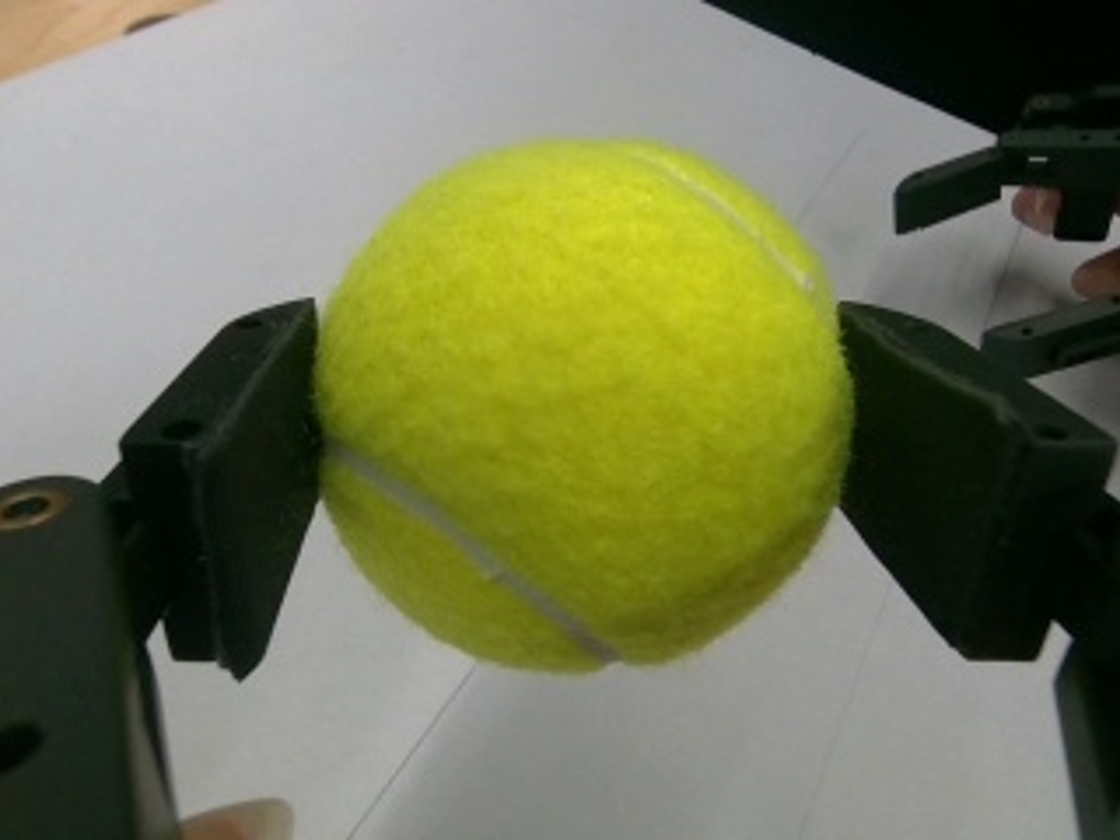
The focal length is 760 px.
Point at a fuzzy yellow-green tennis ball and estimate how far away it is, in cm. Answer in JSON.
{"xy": [582, 379], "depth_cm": 7.8}
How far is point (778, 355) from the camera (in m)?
0.082
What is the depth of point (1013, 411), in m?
0.076
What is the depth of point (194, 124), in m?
0.316
